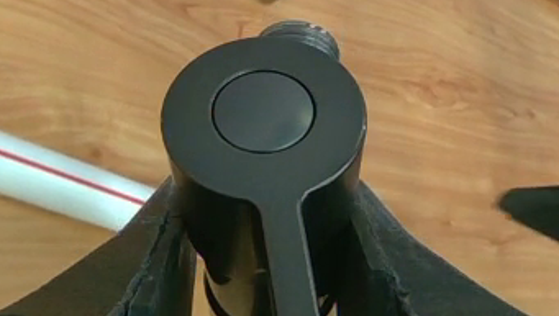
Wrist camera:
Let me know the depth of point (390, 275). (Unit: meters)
Somewhere near 0.093 m.
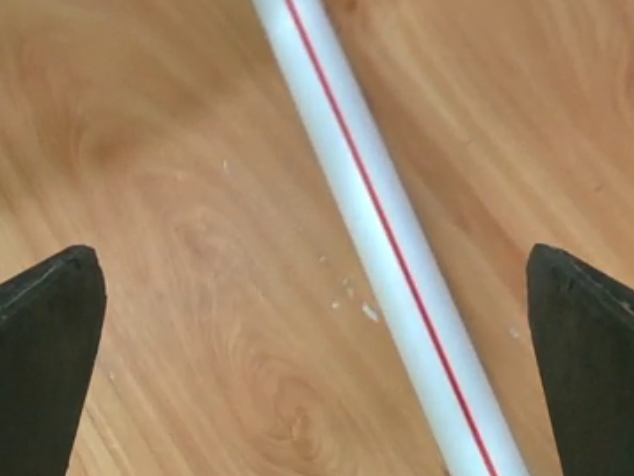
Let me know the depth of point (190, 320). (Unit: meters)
Somewhere near 0.295 m.
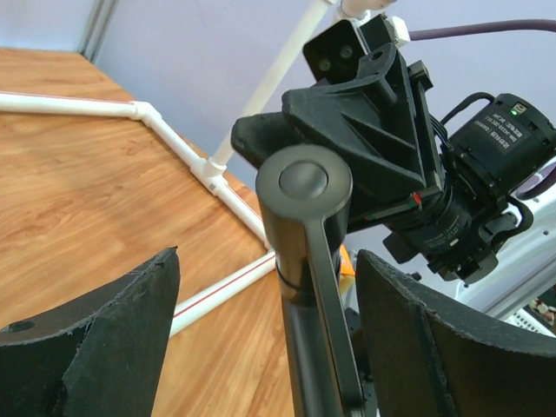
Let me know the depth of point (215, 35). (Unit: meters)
Somewhere near 0.747 m.
